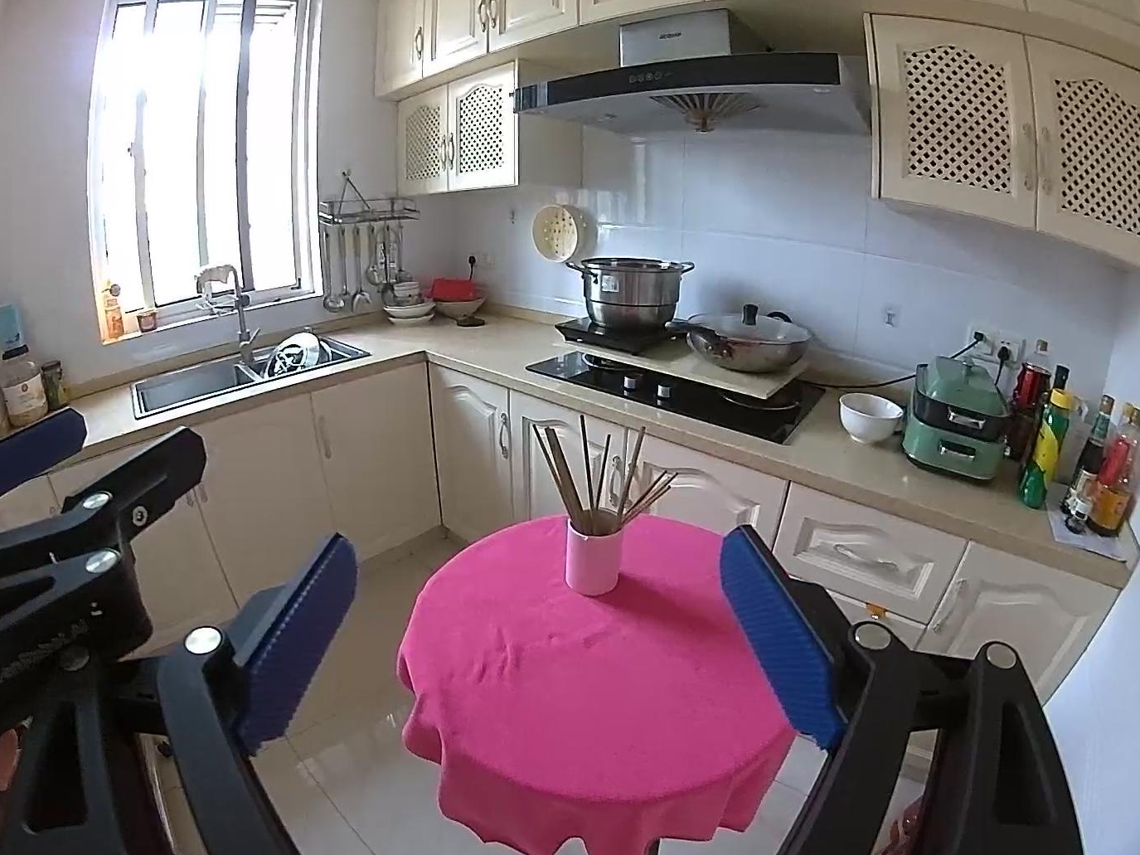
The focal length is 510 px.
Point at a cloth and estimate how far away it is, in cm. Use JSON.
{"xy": [619, 720], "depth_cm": 50.1}
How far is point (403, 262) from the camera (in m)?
2.178
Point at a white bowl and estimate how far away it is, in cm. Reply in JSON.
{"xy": [868, 417], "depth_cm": 92.5}
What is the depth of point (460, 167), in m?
1.758
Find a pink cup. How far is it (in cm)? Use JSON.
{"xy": [592, 556], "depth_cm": 69.6}
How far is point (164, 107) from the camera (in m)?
1.320
